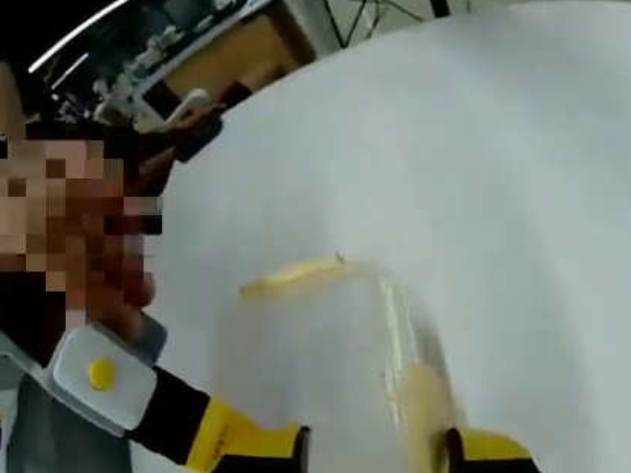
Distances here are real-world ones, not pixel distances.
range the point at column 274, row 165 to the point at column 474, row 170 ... 21.1 centimeters
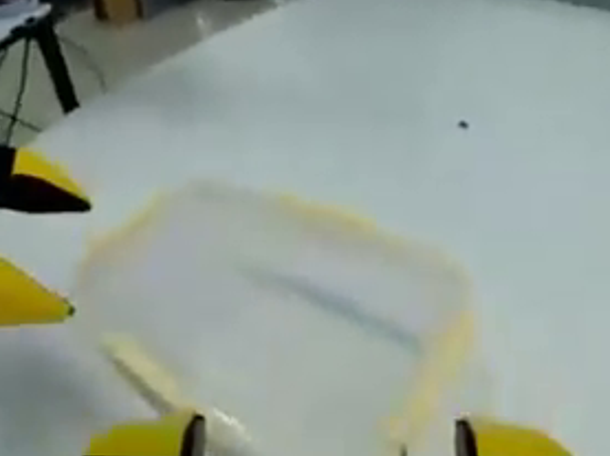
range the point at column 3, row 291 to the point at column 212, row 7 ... 469.4 centimeters
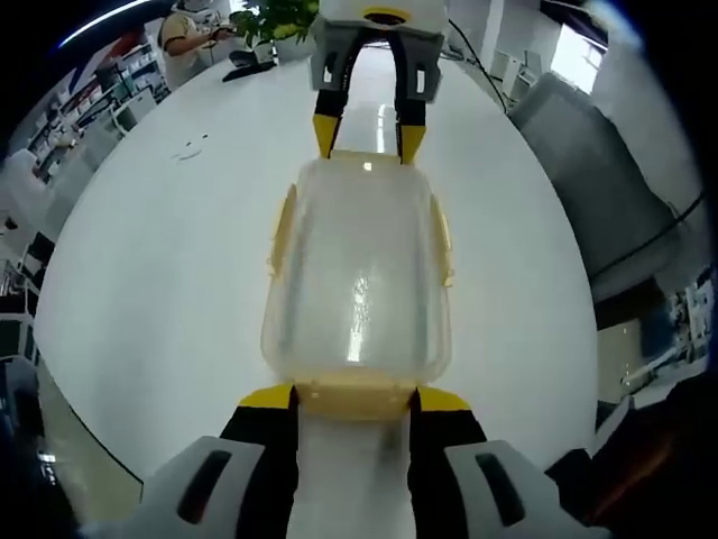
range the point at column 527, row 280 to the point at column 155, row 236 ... 42.7 centimeters
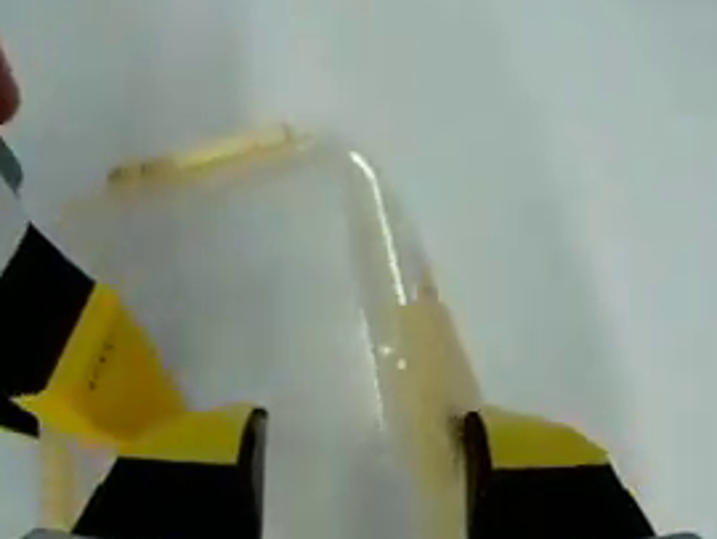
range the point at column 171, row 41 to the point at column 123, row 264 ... 12.5 centimeters
